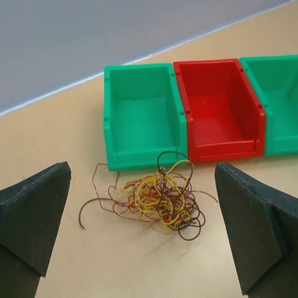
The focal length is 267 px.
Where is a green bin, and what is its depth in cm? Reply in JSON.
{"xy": [140, 118], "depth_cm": 49.1}
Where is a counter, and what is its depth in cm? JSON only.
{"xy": [35, 148], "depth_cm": 45.2}
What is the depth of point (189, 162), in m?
0.428
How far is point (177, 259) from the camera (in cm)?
34.4
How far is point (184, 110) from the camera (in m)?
0.401
